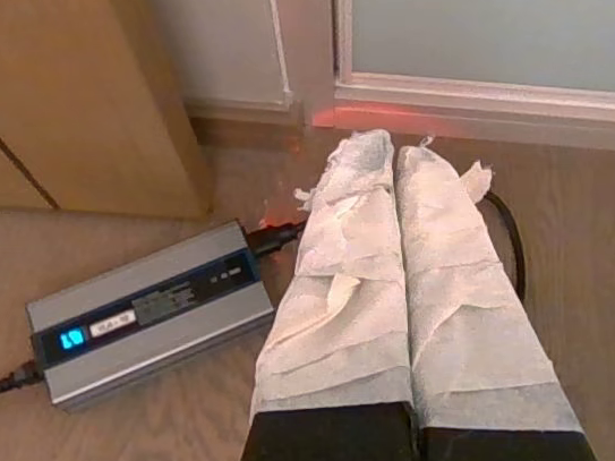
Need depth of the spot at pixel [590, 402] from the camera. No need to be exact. 67 cm
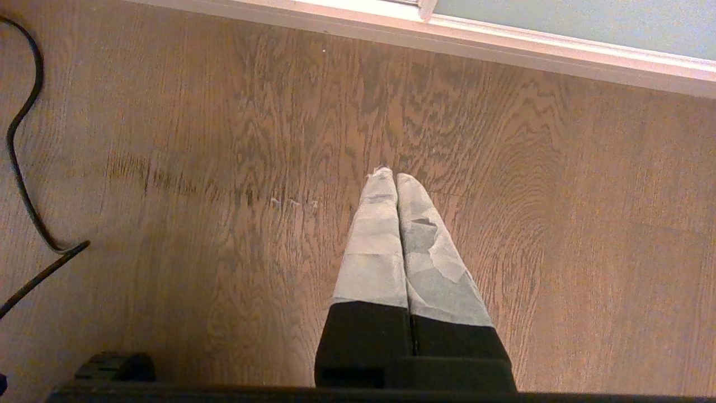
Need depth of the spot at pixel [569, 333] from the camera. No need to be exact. 59 cm
